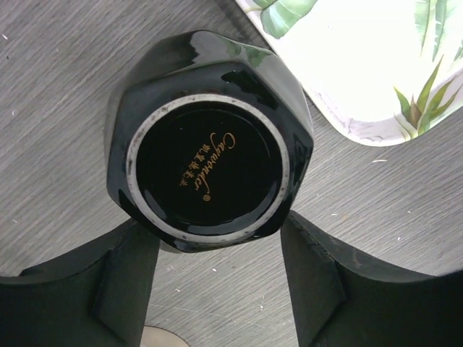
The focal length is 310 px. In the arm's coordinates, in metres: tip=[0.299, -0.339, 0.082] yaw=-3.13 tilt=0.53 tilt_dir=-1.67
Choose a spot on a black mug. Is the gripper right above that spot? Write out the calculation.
Black mug: at (208, 141)
Going straight down, the gripper lands at: (214, 170)
Gap right in the picture ~ -0.005 m
Gap up in the picture ~ 0.047 m
Picture right, in the arm's axes = (cos(yaw), sin(yaw)) = (cos(-3.13), sin(-3.13)) = (-1.000, -0.012)
Picture up, in the arm's axes = (-sin(yaw), cos(yaw)) = (0.012, -1.000)
Move = gap right * picture right + gap up * picture up = -0.005 * (-1.000, -0.012) + 0.047 * (0.012, -1.000) = (0.006, -0.047) m
Goal = tip + move = (0.299, -0.339) + (0.006, -0.047) = (0.305, -0.386) m
Length of the move = sqrt(0.006**2 + (-0.047)**2) = 0.047 m
Lined up (within 0.02 m)? 0.047 >= 0.02, so no
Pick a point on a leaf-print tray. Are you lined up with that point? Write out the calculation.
Leaf-print tray: at (392, 61)
Going straight down, the gripper lands at: (214, 170)
Gap right in the picture ~ 0.105 m
Gap up in the picture ~ 0.070 m
Picture right, in the arm's axes = (cos(yaw), sin(yaw)) = (cos(-3.13), sin(-3.13)) = (-1.000, -0.012)
Picture up, in the arm's axes = (-sin(yaw), cos(yaw)) = (0.012, -1.000)
Move = gap right * picture right + gap up * picture up = 0.105 * (-1.000, -0.012) + 0.070 * (0.012, -1.000) = (-0.104, -0.071) m
Goal = tip + move = (0.299, -0.339) + (-0.104, -0.071) = (0.195, -0.410) m
Length of the move = sqrt((-0.104)**2 + (-0.071)**2) = 0.126 m
Lined up (within 0.02 m)? 0.126 >= 0.02, so no
